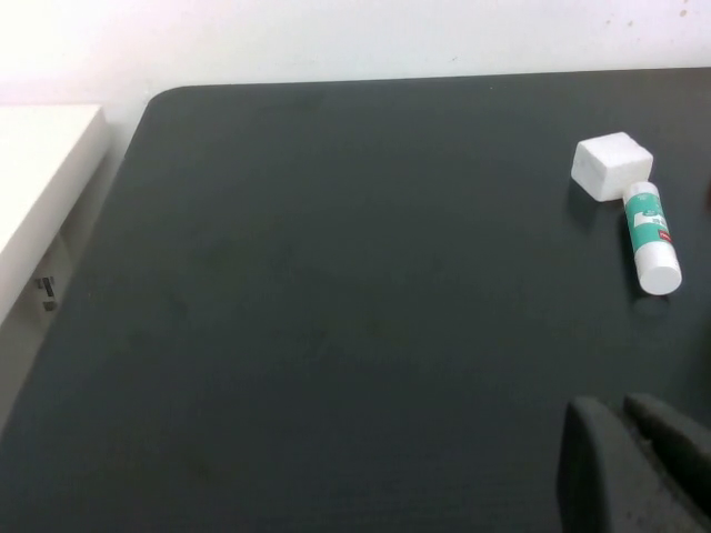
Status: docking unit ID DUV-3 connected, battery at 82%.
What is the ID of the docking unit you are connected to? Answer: DUV-3
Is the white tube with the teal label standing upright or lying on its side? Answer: It is lying on its side.
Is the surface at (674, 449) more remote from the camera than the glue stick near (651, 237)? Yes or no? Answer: no
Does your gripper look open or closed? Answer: closed, or nearly closed
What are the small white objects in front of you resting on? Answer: a black tabletop
